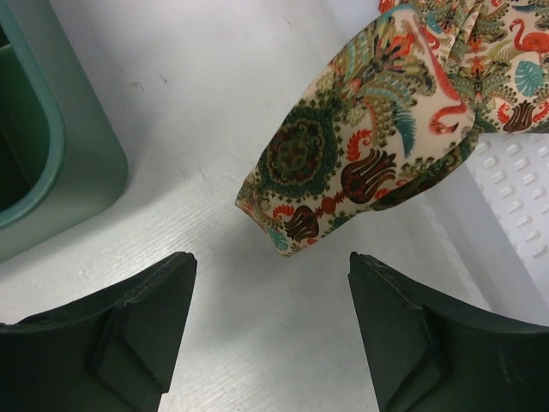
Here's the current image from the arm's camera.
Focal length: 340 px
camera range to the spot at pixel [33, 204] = 11 cm.
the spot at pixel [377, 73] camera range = 8 cm.
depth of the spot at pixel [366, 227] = 19 cm.
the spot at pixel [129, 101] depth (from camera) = 19 cm.
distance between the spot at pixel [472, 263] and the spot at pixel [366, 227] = 6 cm.
